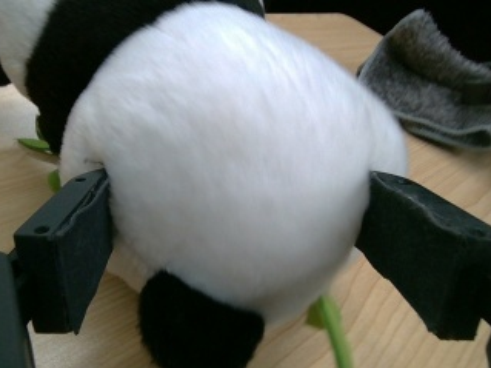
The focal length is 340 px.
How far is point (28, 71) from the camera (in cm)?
12.9
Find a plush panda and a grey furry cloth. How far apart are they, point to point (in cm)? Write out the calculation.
Plush panda: pixel (237, 134), depth ~ 8.4 cm
Grey furry cloth: pixel (414, 71), depth ~ 36.6 cm
Offset across the image ~ 25.2 cm
Depth offset = 36.6 - 8.4 = 28.2 cm
Total distance = sqrt(offset across the image**2 + depth offset**2) = sqrt(25.2**2 + 28.2**2) = 37.8 cm
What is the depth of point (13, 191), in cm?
17.7
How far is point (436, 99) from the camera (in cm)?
35.5
